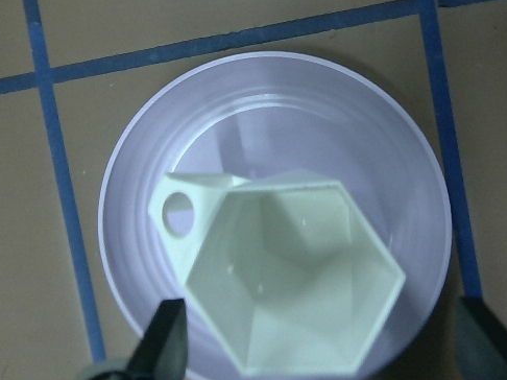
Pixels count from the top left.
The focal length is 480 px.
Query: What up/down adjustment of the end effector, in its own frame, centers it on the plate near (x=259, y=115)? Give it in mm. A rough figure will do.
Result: 53 up
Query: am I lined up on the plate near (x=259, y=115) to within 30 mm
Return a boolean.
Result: false
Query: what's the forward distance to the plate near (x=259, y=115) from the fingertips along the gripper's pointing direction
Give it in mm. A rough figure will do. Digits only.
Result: 150
